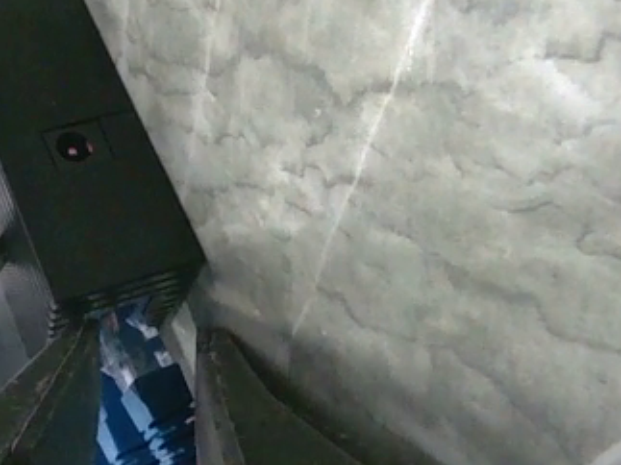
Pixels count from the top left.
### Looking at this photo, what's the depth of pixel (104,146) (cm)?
14.7 centimetres or so.

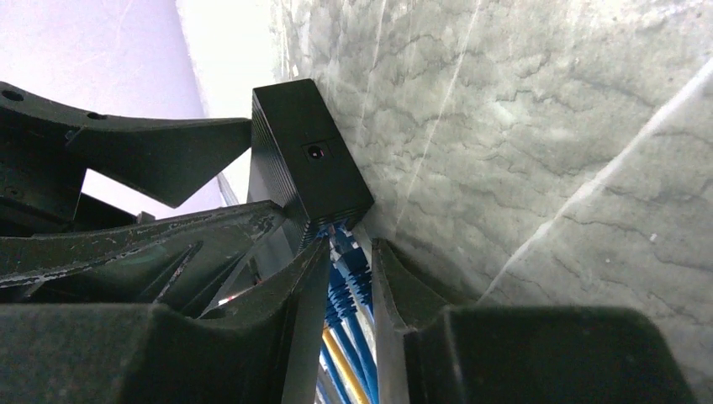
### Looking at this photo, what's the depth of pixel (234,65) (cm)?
31.1 centimetres or so.

